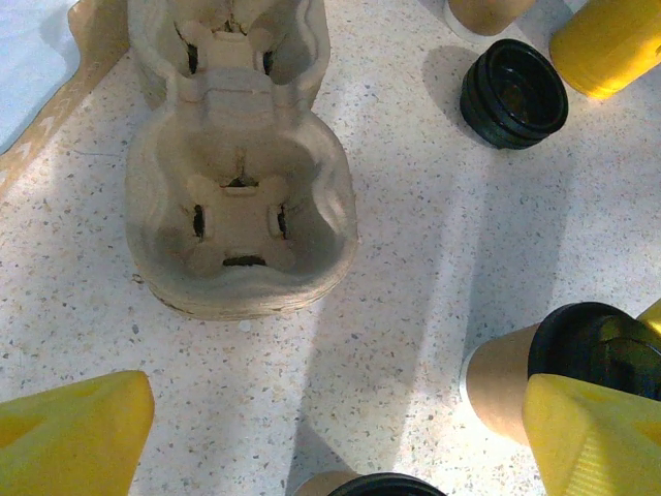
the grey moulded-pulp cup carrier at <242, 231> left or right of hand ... Left.
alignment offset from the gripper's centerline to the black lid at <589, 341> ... Right: 12.4 cm, down: 5.7 cm.
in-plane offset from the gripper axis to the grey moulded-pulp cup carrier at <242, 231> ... Left: 5.3 cm, down: 2.1 cm.
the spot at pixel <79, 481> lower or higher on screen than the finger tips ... Lower.
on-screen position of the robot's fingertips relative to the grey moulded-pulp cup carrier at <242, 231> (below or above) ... Below.
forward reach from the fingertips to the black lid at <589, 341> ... 8.8 cm.
